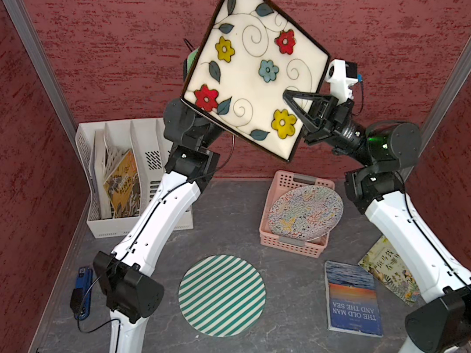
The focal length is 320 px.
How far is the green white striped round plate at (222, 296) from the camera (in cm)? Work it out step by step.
Real size ≈ 25.7 cm
Opposite edges: (178, 296), (266, 296)
Size in the image = 266 - 178 = 88 px
Distance from the camera = focal length * real size / size in the image = 320 * 25.7 / 88 = 93.5 cm
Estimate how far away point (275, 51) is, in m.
0.512
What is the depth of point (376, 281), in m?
0.958
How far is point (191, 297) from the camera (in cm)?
92.4
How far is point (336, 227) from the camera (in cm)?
96.8
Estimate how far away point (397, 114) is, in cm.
104.7
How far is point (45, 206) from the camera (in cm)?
94.8
